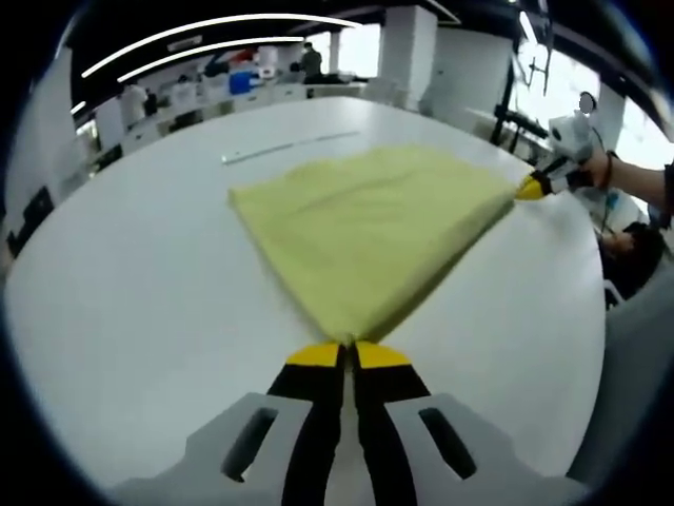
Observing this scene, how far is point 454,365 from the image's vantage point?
11.6 cm

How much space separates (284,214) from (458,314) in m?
0.176

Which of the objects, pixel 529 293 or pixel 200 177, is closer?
pixel 529 293

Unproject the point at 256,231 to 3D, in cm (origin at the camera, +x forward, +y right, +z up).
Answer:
(19.5, -8.2, 1.5)

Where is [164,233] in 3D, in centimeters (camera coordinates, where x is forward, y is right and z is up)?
(19.1, -20.3, 1.6)

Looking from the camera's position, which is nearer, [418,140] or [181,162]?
[181,162]

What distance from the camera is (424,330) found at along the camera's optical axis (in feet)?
0.444

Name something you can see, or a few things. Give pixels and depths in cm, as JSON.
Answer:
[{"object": "yellow garment", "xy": [369, 227], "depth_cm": 19.8}]

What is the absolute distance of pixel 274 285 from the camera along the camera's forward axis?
0.517 ft

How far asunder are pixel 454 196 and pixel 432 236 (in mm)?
100

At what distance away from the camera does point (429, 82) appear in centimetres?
314.2

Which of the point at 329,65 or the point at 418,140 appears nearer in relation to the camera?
the point at 418,140

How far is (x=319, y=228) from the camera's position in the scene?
196mm

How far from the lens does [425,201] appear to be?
9.46 inches

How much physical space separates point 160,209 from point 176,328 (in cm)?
20.0

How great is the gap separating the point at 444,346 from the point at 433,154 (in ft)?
1.162

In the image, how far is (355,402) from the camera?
0.102 m

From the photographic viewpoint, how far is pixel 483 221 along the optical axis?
22.8cm
